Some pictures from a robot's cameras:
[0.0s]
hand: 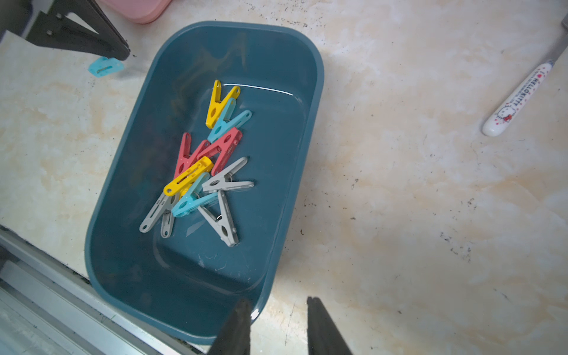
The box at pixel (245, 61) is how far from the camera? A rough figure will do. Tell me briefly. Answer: Looks like 23 cm.
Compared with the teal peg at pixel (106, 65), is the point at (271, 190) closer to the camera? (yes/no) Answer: Yes.
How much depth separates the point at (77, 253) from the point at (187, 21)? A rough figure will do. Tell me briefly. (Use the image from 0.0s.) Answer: The point at (187, 21) is farther by 4 cm.
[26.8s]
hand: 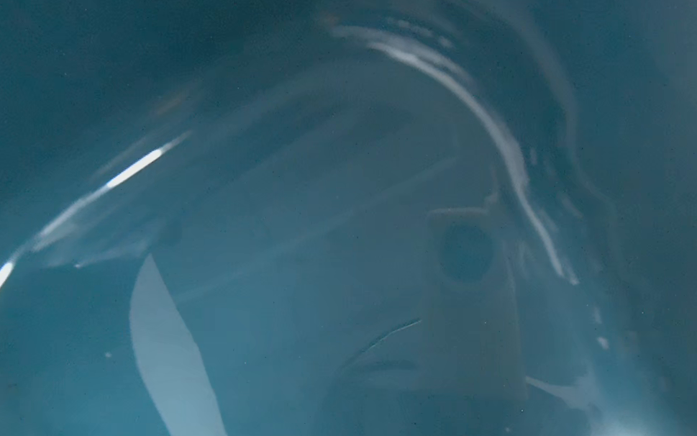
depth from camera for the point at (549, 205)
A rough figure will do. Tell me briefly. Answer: Maybe 9 cm.
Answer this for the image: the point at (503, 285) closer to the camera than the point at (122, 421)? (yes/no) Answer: Yes.
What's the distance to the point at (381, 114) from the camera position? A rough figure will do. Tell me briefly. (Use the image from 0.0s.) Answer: Looks like 21 cm.
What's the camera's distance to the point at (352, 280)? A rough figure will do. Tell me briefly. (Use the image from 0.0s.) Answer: The point at (352, 280) sits about 18 cm away.
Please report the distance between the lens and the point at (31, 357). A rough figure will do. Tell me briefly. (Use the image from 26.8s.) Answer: About 12 cm from the camera.
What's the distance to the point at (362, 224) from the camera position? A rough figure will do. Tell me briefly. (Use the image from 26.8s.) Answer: About 10 cm.
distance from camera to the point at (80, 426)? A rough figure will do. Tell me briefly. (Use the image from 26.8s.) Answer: 12 cm.
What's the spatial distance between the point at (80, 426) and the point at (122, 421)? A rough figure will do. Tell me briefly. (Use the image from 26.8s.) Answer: Approximately 1 cm.
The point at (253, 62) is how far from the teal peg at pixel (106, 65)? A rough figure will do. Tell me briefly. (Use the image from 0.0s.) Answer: ~20 cm
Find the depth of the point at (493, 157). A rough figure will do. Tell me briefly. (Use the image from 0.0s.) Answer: It's roughly 18 cm from the lens.
